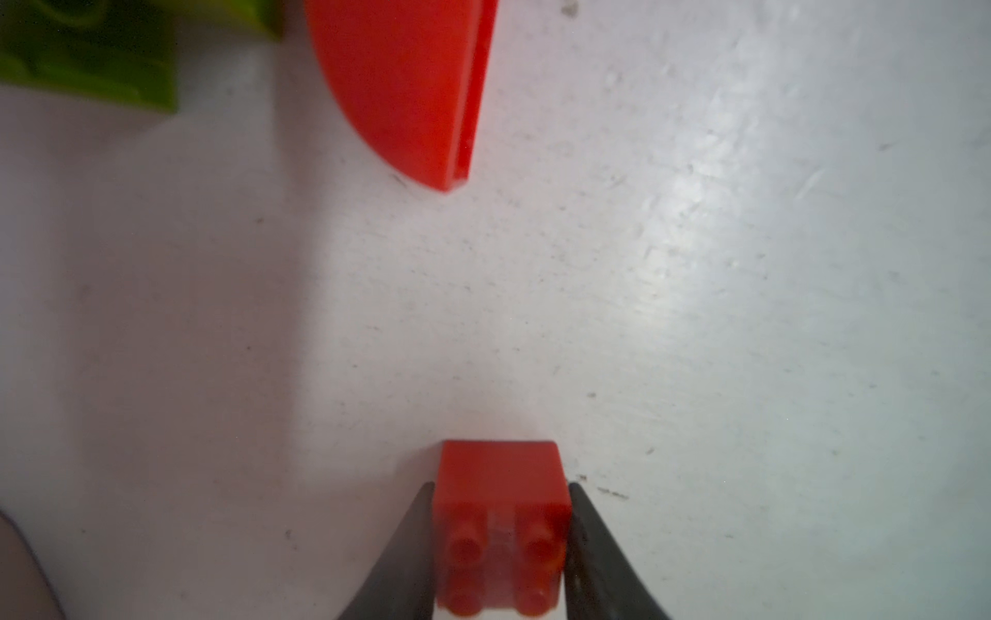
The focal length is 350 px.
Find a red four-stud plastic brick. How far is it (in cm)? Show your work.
Pixel: (500, 494)
Edges: (433, 528), (567, 529)
Size in the image = √((567 - 433)² + (529 - 528)²) = 134 px
Actual size ≈ 3.0 cm
Distance = focal length × actual size / size in the image = 350 × 3.0 / 134 = 7.8 cm
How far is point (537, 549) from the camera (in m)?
0.08
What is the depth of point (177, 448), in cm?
9.4
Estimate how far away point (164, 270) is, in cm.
7.9
